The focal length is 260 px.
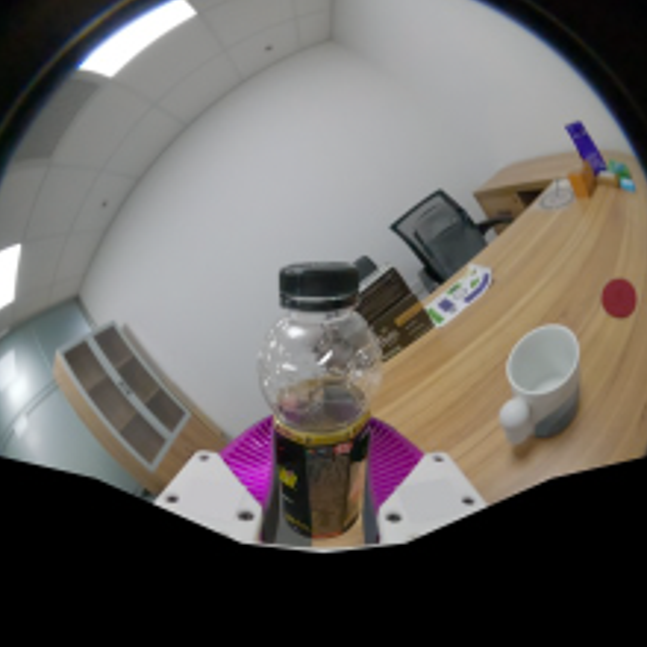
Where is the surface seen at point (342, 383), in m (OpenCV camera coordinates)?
(0.007, 0.023, 0.096)

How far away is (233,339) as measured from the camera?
73.86 inches

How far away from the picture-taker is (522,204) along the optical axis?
0.867 m

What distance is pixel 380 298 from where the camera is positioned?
0.541m

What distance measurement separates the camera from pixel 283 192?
1556 mm

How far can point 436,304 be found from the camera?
61.2cm

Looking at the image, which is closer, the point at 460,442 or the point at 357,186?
the point at 460,442

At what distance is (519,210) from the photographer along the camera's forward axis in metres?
0.926

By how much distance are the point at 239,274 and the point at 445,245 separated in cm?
134.1

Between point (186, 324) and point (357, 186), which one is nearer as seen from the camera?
point (357, 186)

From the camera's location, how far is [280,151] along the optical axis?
1460 millimetres

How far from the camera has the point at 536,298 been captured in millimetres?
338

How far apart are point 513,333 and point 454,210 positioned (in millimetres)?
1125

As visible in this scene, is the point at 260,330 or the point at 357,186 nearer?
the point at 357,186

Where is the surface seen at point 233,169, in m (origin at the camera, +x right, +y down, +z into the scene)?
(-0.635, -1.085, 1.492)

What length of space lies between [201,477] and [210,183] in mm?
1952

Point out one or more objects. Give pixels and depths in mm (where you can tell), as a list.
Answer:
- low cabinet (127, 383): 1563 mm
- long wooden table (495, 301): 436 mm
- single clear plastic bottle (319, 389)
- black cap (316, 283): 93 mm

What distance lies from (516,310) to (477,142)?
1735mm
